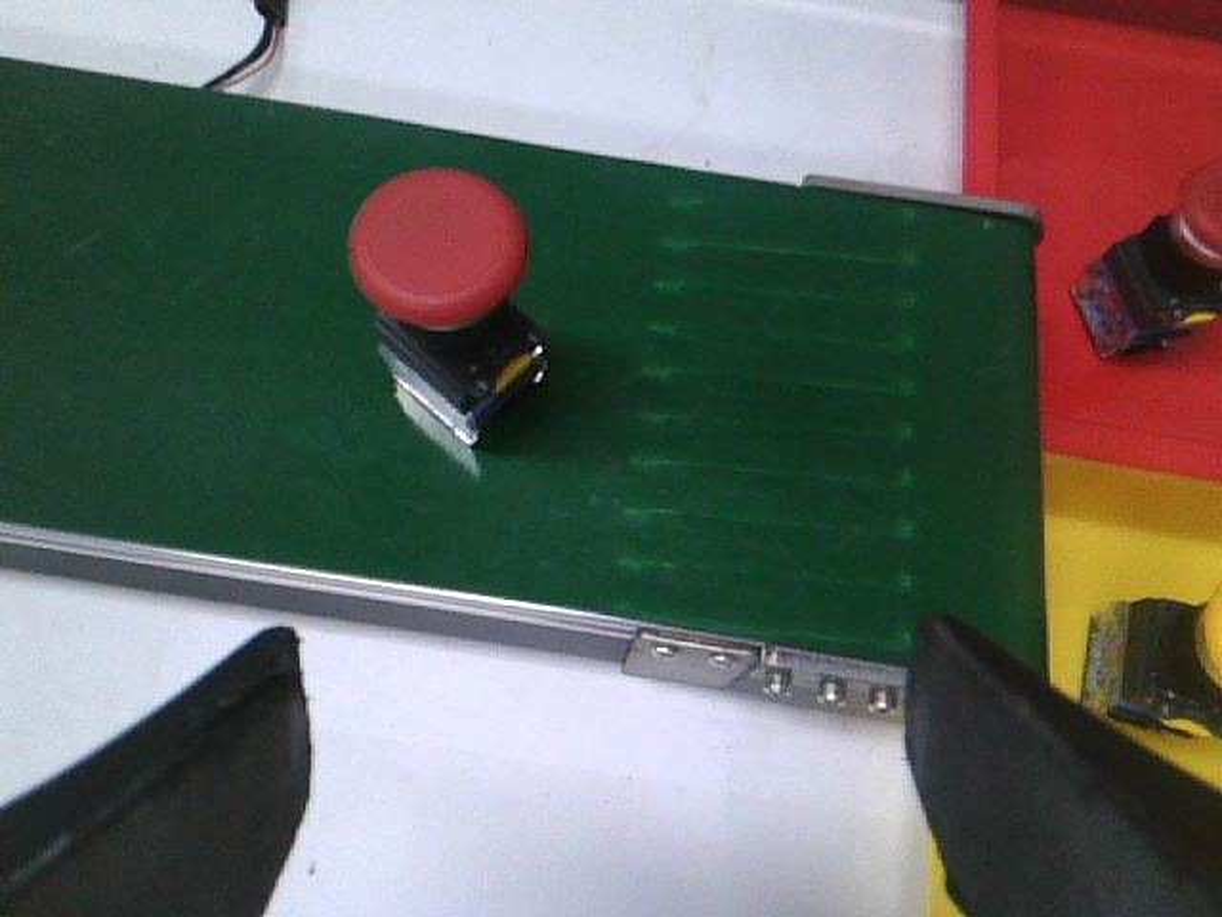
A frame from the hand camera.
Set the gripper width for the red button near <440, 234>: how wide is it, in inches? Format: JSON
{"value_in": 1.5}
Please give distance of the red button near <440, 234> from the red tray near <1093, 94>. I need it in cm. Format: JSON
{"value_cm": 33.9}
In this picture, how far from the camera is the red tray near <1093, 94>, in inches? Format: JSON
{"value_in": 16.2}
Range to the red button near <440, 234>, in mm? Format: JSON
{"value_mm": 205}
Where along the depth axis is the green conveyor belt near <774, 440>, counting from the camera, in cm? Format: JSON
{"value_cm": 27.1}
